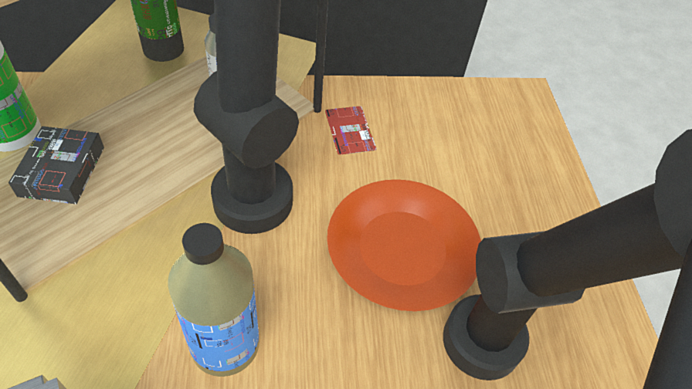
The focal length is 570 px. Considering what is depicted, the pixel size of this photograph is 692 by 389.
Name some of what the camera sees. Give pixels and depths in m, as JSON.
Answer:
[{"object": "card", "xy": [350, 130], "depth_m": 0.782}, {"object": "box", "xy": [57, 165], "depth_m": 0.663}, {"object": "plate", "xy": [404, 245], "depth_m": 0.670}, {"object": "bottle", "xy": [215, 302], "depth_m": 0.453}]

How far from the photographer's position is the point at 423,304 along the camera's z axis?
610 millimetres

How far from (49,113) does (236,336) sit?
17.93 inches

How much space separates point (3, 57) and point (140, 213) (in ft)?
0.756

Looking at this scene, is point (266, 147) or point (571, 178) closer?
point (266, 147)

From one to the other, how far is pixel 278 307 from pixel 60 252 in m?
0.248

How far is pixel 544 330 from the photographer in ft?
2.038

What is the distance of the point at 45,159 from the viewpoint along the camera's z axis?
0.667m

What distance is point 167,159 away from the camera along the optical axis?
2.356 ft

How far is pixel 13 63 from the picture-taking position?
3.939 feet

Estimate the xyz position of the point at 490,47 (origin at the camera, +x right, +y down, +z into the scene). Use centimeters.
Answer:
(55.6, -56.4, 218.4)

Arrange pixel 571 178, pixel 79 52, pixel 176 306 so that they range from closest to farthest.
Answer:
pixel 176 306
pixel 571 178
pixel 79 52

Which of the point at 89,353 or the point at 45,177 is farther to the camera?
the point at 45,177

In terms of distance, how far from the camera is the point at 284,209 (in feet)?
2.164

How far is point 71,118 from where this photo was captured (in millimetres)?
755

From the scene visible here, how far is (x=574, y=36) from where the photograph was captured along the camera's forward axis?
2271 mm

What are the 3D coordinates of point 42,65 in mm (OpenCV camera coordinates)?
(-646, -273, 1211)

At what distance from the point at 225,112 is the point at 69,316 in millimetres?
269
